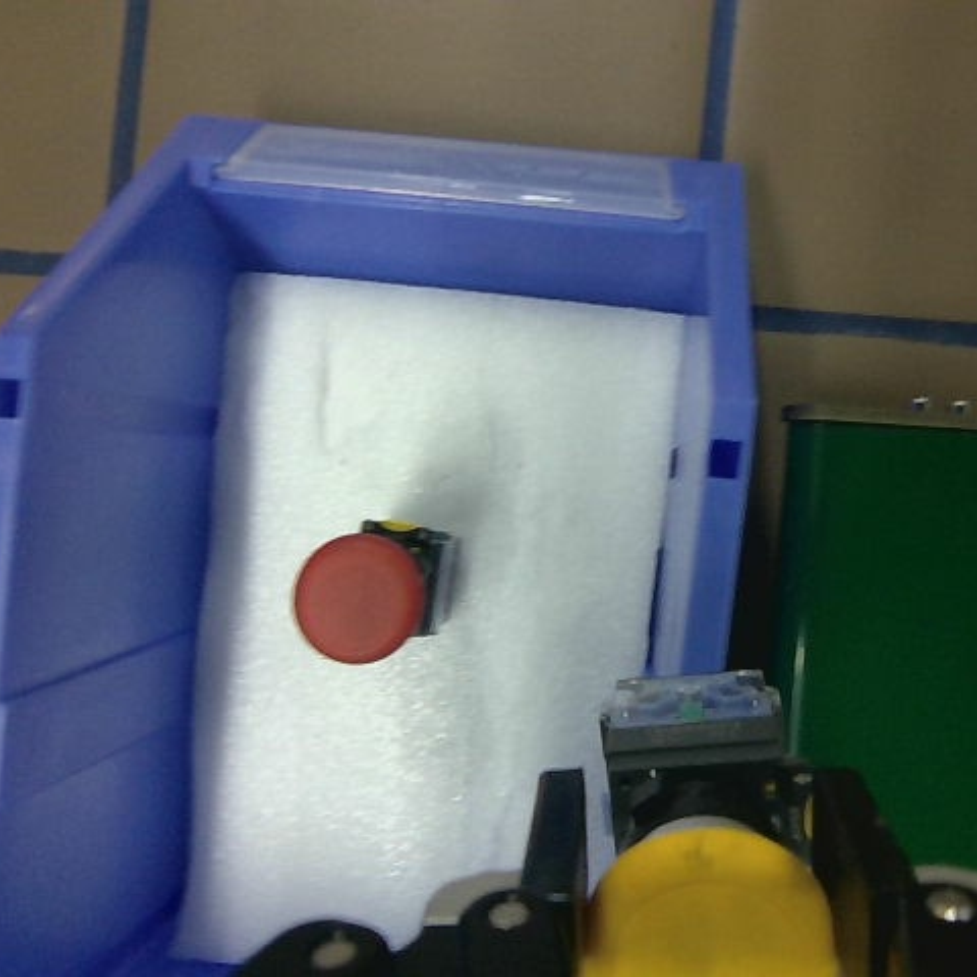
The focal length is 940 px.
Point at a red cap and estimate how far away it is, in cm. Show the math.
Pixel: (359, 595)
Edge pixels: (294, 598), (424, 598)
Size in pixels = 424 − 294 = 130 px
Actual size ≈ 3.7 cm
Depth = focal length × actual size / size in pixels = 940 × 3.7 / 130 = 26.8 cm
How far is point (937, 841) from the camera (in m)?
0.318
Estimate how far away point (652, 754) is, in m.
0.174
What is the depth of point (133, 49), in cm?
37.4
